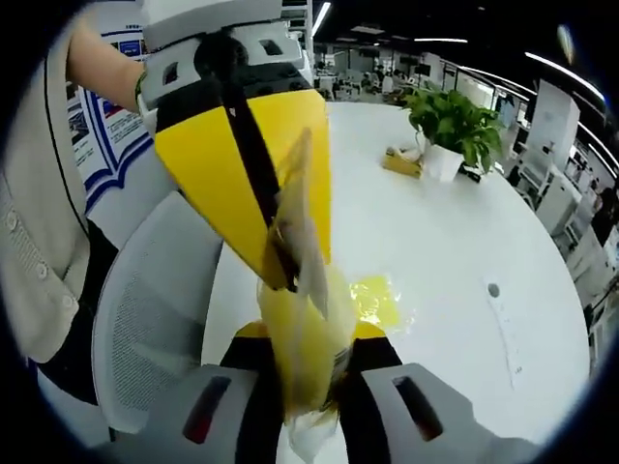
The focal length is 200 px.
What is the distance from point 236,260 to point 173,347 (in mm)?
224

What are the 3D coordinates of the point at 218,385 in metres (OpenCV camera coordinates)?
(-0.031, 0.053, 0.049)

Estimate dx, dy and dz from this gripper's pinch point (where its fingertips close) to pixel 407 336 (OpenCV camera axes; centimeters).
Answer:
(14.9, 12.5, 14.9)

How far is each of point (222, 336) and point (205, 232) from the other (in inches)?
8.83

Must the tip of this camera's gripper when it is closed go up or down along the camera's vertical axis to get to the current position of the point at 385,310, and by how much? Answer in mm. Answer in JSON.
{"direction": "down", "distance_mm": 71}

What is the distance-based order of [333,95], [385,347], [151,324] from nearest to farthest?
[385,347] → [151,324] → [333,95]

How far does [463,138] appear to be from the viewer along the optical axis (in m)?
0.427

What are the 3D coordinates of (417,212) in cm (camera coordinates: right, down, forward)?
(28.1, -4.3, 48.6)

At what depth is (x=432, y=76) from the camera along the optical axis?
11.919ft

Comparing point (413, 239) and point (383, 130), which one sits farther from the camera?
point (383, 130)

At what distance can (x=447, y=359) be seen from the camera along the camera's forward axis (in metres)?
0.234

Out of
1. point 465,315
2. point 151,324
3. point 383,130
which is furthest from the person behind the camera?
point 383,130

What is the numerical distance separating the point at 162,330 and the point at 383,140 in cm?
100.9

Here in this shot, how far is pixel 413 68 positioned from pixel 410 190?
19.054ft

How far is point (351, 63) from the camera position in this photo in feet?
13.372

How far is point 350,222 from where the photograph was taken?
18.33 inches

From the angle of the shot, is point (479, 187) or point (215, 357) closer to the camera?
point (215, 357)

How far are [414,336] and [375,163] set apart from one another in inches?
22.45

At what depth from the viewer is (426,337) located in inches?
10.61

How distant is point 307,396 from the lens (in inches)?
2.29

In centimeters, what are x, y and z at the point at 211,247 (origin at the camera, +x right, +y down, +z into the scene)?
(-21.8, 4.3, 40.9)

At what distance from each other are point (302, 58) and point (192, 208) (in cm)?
40.1

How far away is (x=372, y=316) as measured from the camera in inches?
10.76

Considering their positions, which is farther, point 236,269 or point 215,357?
point 236,269

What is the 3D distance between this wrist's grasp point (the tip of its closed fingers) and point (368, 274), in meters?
0.263

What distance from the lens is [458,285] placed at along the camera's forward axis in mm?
330

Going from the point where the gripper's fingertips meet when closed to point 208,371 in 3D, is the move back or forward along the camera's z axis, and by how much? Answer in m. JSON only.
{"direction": "back", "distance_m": 0.077}
